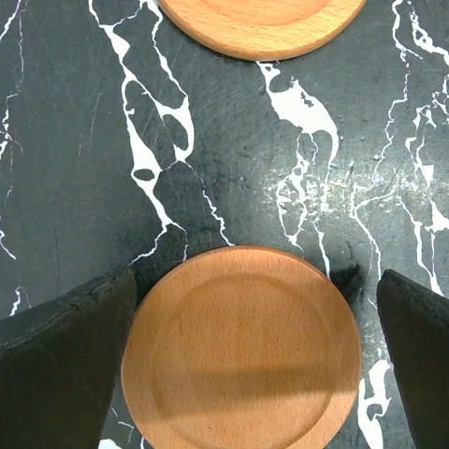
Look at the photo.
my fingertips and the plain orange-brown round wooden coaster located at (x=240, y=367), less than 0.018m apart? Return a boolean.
False
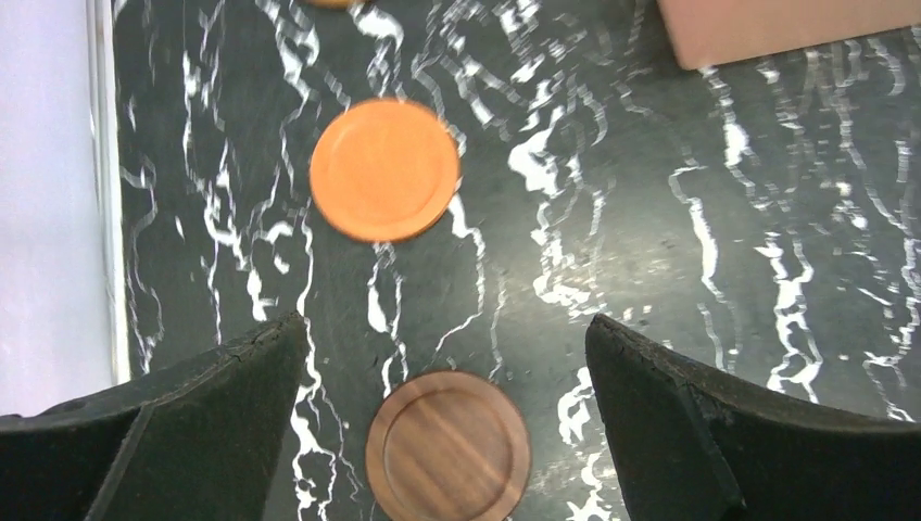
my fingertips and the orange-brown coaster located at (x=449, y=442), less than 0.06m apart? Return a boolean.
False
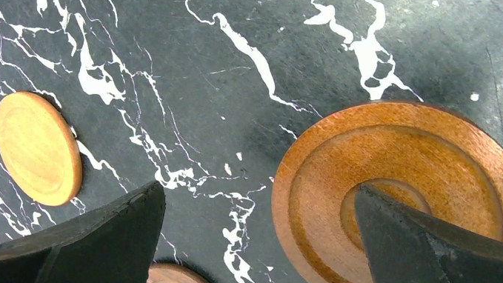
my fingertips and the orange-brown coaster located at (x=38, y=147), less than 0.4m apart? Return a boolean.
True
